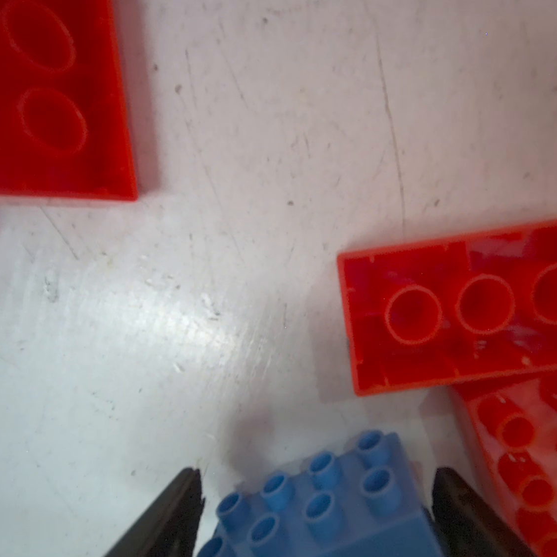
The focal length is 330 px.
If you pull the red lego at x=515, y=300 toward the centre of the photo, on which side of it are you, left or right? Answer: left
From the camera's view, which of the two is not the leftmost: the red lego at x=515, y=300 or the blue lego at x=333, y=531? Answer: the red lego
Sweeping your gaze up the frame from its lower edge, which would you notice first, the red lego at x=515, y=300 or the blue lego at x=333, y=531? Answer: the blue lego
